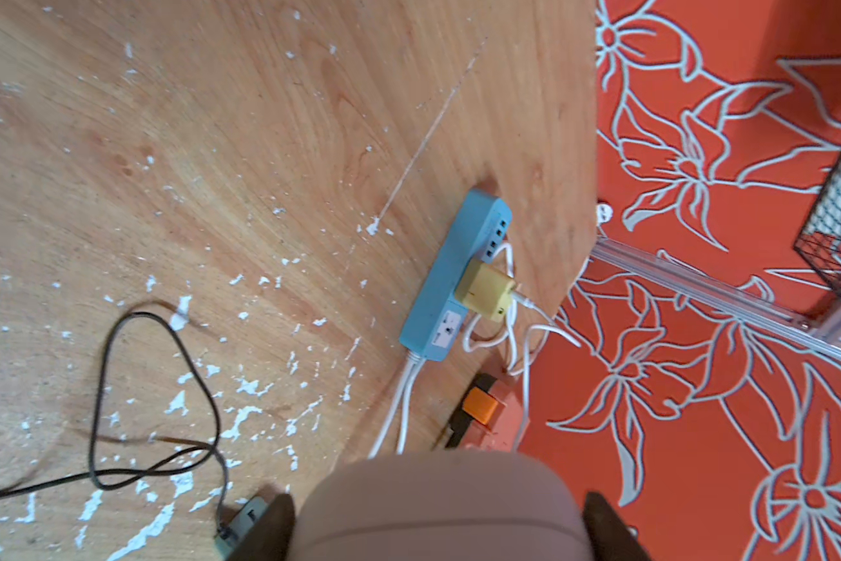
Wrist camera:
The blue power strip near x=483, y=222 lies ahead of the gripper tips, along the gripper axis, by 12.6 inches.
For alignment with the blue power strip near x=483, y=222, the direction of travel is right.
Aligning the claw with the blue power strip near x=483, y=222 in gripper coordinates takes 1.7 inches right and 2.3 inches down.
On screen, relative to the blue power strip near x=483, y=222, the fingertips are lower.
